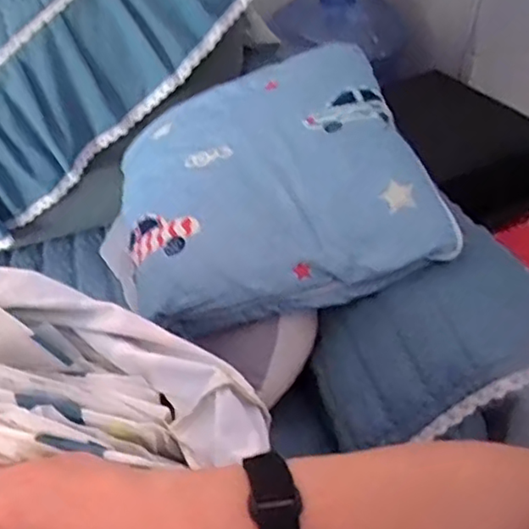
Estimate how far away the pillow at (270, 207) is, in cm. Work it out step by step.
Endpoints: (124, 292), (425, 168)
Actual size ≈ 36.7 cm
Apparent size = √((425 − 124)² + (292 − 168)²) = 326 px
Focal length ≈ 630 px
Distance from the camera = focal length × actual size / apparent size = 630 × 36.7 / 326 = 70.9 cm
